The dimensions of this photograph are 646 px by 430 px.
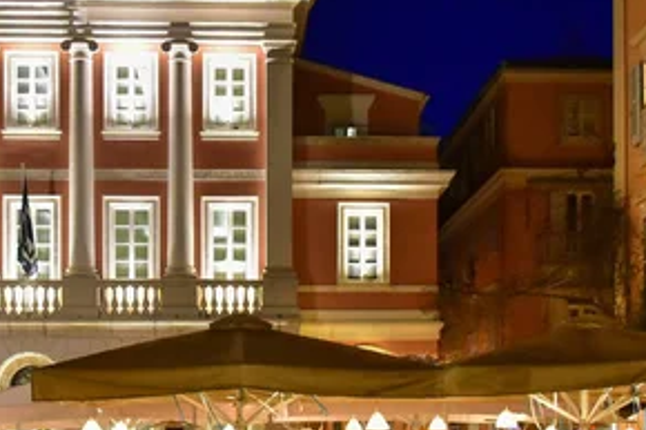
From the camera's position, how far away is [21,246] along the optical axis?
3250cm

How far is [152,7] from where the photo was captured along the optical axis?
33.8 meters

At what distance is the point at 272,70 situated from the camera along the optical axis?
3422cm

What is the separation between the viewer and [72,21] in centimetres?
3352

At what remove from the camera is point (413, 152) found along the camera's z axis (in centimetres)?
3612

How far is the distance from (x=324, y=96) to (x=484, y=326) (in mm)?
9980

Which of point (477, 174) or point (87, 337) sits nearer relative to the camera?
point (87, 337)

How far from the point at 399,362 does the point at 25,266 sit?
57.8 feet

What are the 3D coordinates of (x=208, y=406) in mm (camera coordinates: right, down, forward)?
(-1474, 2465, 20156)

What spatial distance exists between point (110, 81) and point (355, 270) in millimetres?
6987

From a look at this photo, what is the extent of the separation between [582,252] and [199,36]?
31.3 feet

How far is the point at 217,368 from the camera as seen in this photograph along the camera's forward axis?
16.1 meters

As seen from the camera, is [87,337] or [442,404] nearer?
[442,404]

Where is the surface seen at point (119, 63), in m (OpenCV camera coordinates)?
(-4.45, -3.31, 34.22)

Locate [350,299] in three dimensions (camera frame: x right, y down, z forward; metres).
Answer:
(0.63, 1.91, 35.59)

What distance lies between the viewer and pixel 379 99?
3719cm

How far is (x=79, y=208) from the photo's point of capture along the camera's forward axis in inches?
1320

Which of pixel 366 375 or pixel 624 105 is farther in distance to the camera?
pixel 624 105

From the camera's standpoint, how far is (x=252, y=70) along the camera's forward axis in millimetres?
34597

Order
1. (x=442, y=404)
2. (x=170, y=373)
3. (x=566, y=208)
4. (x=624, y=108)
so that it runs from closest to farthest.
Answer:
(x=170, y=373)
(x=442, y=404)
(x=624, y=108)
(x=566, y=208)

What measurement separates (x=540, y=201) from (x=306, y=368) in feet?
89.9

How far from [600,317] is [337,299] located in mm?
5811

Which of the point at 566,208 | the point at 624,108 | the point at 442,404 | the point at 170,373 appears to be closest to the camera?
the point at 170,373
